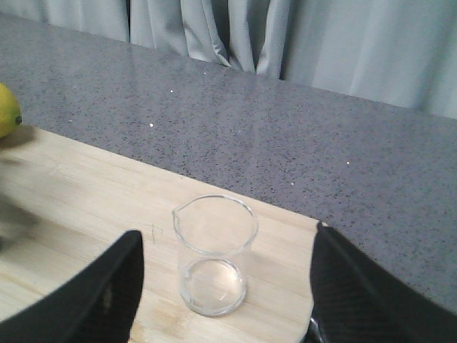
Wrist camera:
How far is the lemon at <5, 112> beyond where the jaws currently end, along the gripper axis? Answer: 22.2 centimeters in the pointing direction.
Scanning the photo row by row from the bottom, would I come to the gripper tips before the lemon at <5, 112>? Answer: Yes.
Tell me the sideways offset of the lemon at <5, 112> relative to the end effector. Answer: About 19.6 centimeters left.
